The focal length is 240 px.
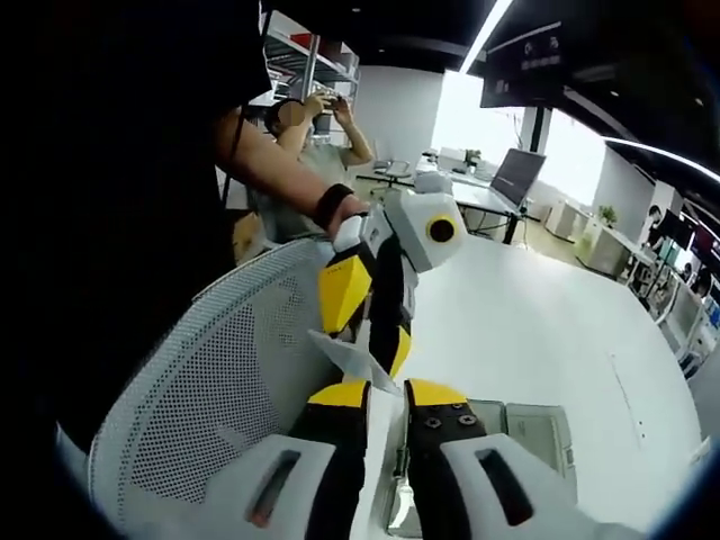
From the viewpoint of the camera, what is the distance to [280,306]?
0.791 ft

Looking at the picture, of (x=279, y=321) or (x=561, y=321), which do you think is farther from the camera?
(x=561, y=321)

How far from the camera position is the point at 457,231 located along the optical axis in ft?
0.68

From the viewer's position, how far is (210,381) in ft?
0.51

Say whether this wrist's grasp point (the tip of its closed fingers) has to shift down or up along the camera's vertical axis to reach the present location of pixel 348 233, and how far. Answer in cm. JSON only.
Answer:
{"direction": "up", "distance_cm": 8.5}

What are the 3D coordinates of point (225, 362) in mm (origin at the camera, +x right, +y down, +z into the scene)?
(-139, 80, 175)

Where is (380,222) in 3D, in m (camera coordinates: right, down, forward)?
(0.003, -0.045, 0.201)

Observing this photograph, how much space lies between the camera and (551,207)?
155.11 inches

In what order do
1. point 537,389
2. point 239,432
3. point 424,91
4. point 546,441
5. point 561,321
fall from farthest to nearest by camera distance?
1. point 424,91
2. point 561,321
3. point 537,389
4. point 546,441
5. point 239,432

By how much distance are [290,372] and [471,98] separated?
16.512ft

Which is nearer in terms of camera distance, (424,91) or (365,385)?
(365,385)

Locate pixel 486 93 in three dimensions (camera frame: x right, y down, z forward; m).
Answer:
(0.514, -0.854, 0.793)

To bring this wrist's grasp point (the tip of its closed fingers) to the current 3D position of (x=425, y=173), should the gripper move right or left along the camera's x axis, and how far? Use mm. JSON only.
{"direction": "right", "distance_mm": 38}

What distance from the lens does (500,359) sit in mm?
338

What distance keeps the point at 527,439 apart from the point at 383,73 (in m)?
5.36

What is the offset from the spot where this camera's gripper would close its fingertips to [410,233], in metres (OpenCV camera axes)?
(0.019, -0.093, 0.087)

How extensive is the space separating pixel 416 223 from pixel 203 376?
0.23 meters

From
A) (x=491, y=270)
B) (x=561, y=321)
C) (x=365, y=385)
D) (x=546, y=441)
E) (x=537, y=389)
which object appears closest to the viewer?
(x=365, y=385)

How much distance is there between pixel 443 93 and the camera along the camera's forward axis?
3460mm

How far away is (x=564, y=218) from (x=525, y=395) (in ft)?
16.12

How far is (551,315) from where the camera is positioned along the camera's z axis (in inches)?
17.71

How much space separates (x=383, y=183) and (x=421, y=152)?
1018 millimetres

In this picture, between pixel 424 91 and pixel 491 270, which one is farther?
pixel 424 91

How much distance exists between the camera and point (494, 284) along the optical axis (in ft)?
1.75

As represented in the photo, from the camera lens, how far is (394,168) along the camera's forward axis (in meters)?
3.99

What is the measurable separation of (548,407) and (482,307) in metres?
0.25

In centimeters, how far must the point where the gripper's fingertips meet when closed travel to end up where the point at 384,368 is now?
2.8
